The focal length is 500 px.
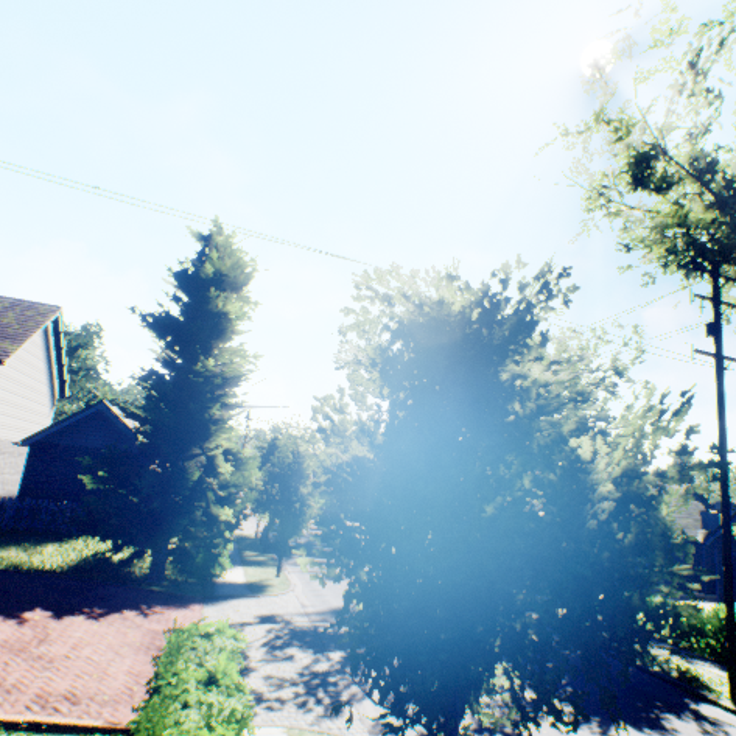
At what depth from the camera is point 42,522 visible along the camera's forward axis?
2055 centimetres

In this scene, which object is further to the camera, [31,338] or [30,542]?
[31,338]

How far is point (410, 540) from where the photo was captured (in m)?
5.09

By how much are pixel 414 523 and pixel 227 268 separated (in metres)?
18.4

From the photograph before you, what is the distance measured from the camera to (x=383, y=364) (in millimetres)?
5516

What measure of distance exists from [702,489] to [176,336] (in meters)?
18.8

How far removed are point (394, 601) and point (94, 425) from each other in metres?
24.0

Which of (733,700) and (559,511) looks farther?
(733,700)

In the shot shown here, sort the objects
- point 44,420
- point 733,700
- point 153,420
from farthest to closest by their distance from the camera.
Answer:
point 44,420, point 153,420, point 733,700

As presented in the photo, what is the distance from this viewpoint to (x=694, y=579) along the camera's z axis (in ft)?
101

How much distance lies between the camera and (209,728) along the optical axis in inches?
208

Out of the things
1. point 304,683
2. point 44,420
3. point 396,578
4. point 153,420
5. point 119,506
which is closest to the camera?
point 396,578

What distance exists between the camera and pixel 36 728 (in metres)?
8.02

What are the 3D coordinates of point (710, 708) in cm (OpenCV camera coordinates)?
(839, 836, 1150)

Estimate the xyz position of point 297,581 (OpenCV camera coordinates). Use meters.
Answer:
(-3.13, 9.78, 22.65)

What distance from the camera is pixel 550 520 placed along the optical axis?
3.85m

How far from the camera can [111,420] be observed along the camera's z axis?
81.0ft

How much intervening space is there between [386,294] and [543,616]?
350 cm

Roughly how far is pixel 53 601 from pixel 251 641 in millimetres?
5781

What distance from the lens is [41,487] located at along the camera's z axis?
2336cm

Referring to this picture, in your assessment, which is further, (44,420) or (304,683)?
(44,420)

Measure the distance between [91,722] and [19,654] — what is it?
135 inches

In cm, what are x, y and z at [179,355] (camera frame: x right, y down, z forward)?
(-763, -45, 2084)
